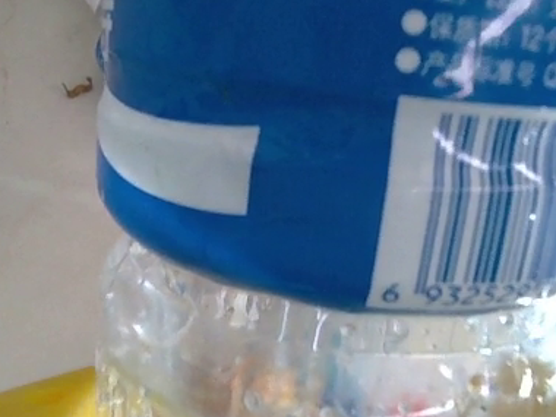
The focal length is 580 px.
(1) What's the distance between the gripper's fingertips and the bottle at (382,120)?
Solution: 2.1 inches
